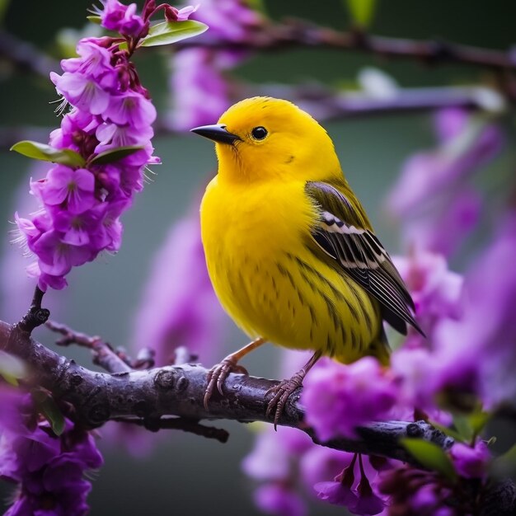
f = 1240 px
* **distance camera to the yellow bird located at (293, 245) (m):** 0.339
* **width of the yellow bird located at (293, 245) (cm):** 4.7
